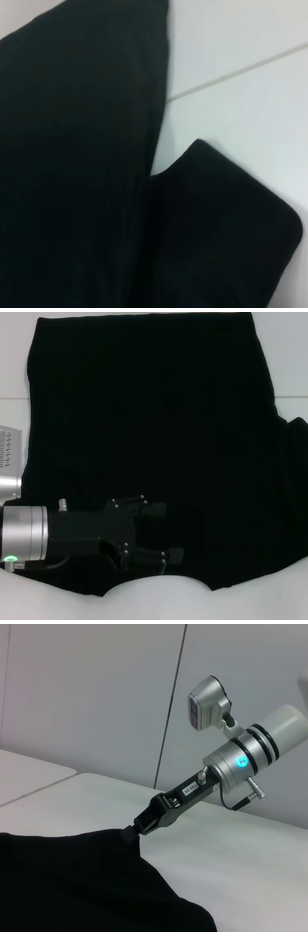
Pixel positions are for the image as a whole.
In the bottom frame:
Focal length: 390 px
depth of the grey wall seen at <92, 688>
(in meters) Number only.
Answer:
0.868
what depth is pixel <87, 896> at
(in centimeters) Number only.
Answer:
40.9
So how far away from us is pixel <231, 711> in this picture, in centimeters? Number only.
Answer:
81.5
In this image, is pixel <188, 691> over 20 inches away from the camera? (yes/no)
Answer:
Yes.
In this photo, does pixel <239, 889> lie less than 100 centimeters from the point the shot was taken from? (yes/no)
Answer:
Yes.
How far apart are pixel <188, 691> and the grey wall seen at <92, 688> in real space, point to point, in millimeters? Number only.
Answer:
212
